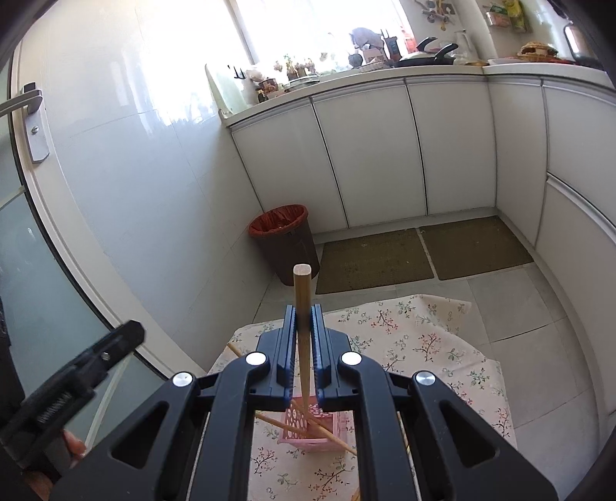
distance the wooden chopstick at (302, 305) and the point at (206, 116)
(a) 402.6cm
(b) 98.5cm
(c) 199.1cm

(b) 98.5cm

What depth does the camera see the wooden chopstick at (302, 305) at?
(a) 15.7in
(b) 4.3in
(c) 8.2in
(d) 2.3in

(b) 4.3in

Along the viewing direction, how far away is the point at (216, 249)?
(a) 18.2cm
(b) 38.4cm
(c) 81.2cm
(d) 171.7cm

(c) 81.2cm

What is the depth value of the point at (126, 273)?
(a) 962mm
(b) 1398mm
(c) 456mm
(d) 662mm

(c) 456mm

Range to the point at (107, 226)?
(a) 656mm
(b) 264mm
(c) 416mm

(c) 416mm

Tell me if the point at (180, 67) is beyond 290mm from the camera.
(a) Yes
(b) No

(a) Yes

